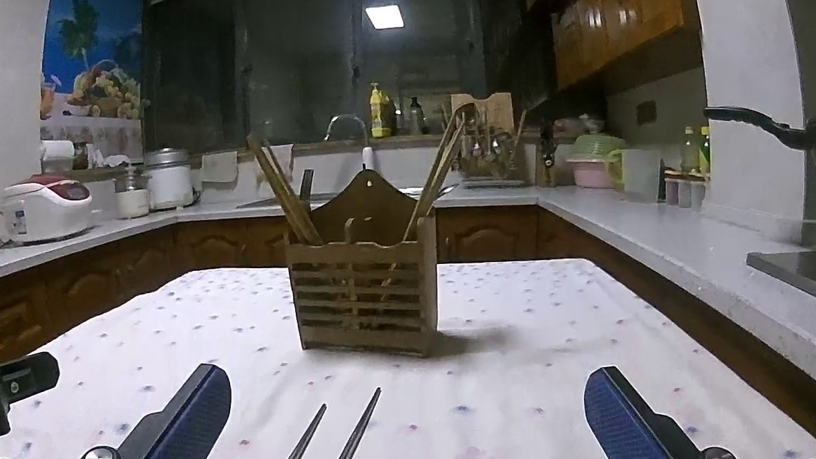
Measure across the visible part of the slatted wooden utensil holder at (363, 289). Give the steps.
True size ≈ 19.1 cm
Edge pixels: (361, 171), (361, 348)
Size in pixels = 348 - 171 = 177 px
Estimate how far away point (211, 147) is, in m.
2.261
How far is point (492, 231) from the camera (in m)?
1.466
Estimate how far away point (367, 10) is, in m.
2.065
